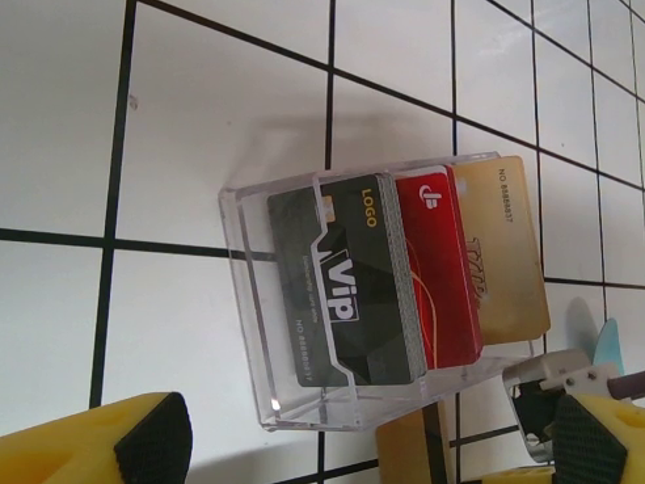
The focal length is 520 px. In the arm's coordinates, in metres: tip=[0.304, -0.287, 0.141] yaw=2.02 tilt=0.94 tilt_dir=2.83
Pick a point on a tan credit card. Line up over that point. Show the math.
Tan credit card: pixel (502, 252)
Going straight down, the gripper lands at: (125, 365)
Gap right in the image ≈ 0.142 m
Gap up in the image ≈ 0.047 m
Image right, in the arm's axes = (cos(yaw), sin(yaw)) = (cos(2.02), sin(2.02)) = (-0.434, 0.901)
Image up, in the arm's axes = (-sin(yaw), cos(yaw)) = (-0.901, -0.434)
Move = gap right × image right + gap up × image up = 0.142 × (-0.434, 0.901) + 0.047 × (-0.901, -0.434) = (-0.104, 0.108) m
Target = tip + move = (0.304, -0.287) + (-0.104, 0.108) = (0.200, -0.179) m
Length of the move = √((-0.104)² + 0.108²) = 0.150 m
Lined up to begin with (within 0.02 m)? 0.150 ≥ 0.02, so no
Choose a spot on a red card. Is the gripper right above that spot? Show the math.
Red card: pixel (426, 192)
Going straight down, the gripper lands at: (125, 365)
Gap right in the image ≈ 0.103 m
Gap up in the image ≈ 0.071 m
Image right, in the arm's axes = (cos(yaw), sin(yaw)) = (cos(2.02), sin(2.02)) = (-0.434, 0.901)
Image up, in the arm's axes = (-sin(yaw), cos(yaw)) = (-0.901, -0.434)
Move = gap right × image right + gap up × image up = 0.103 × (-0.434, 0.901) + 0.071 × (-0.901, -0.434) = (-0.109, 0.062) m
Target = tip + move = (0.304, -0.287) + (-0.109, 0.062) = (0.195, -0.225) m
Length of the move = √((-0.109)² + 0.062²) = 0.125 m
Lined up (within 0.02 m)? 0.125 ≥ 0.02, so no
